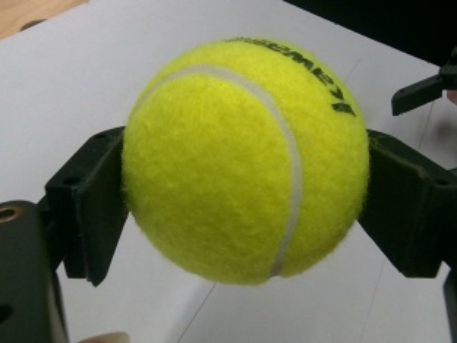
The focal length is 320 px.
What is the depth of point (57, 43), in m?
0.322
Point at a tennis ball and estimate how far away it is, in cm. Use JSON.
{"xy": [246, 153], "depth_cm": 7.2}
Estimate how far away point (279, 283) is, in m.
0.207
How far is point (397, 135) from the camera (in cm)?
31.2
